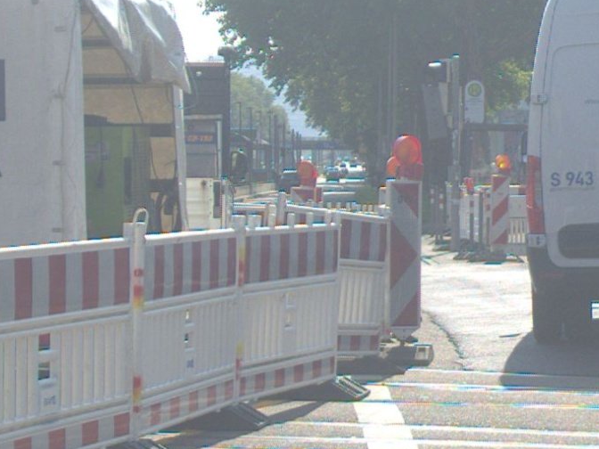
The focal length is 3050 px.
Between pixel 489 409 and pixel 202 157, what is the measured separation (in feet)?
13.6

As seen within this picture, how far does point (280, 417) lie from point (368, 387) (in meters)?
1.87

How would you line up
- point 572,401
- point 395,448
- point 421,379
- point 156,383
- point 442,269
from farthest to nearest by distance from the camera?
1. point 442,269
2. point 421,379
3. point 572,401
4. point 395,448
5. point 156,383

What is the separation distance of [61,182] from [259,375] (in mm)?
2139

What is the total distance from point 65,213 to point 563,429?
3.26 m

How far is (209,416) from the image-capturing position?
14.9m

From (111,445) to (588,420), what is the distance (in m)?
3.97

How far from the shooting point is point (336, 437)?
15713mm

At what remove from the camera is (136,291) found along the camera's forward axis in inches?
536

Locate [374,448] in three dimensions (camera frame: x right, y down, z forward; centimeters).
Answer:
(38, 110, 1513)

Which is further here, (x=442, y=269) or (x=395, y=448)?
(x=442, y=269)

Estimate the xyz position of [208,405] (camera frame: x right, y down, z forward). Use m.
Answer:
(-0.44, 0.88, 14.88)

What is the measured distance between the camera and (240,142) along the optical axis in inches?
1000

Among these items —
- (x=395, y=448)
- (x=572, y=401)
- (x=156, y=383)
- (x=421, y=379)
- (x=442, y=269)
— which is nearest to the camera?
(x=156, y=383)

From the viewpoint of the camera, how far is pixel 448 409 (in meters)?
17.5

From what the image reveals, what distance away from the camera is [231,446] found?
1519 centimetres

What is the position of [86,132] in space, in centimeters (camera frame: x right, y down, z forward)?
(-121, -53, 1745)

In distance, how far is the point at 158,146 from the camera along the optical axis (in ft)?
66.5

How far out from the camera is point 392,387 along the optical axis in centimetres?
1897

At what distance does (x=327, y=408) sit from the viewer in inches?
690

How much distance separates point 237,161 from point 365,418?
8825 mm

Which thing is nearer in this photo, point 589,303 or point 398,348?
point 398,348
